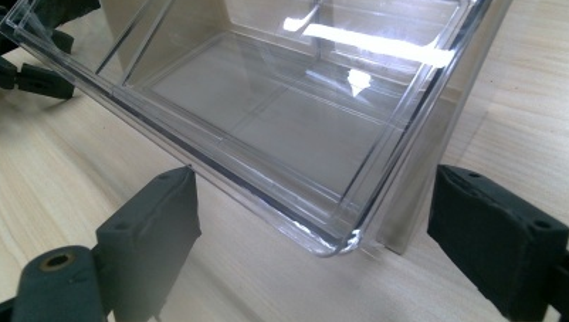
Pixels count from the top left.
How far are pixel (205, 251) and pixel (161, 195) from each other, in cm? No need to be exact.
My estimate is 10 cm.
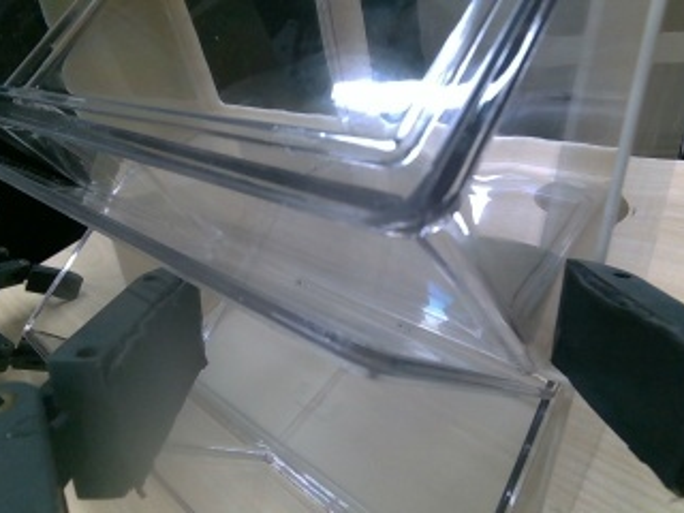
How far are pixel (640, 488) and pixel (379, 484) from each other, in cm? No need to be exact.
My estimate is 12 cm.
